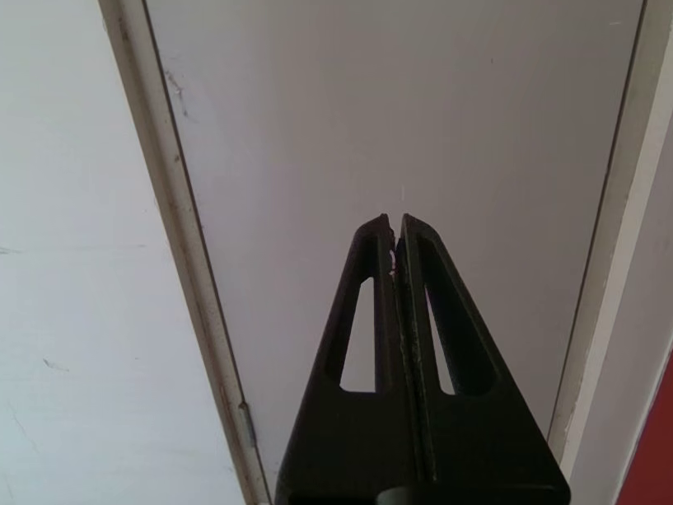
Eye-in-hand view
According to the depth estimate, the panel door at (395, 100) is 59.5 centimetres from the camera.
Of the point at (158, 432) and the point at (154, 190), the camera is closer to the point at (154, 190).
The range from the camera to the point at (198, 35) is 56.6 centimetres.
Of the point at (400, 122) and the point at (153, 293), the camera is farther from the point at (153, 293).
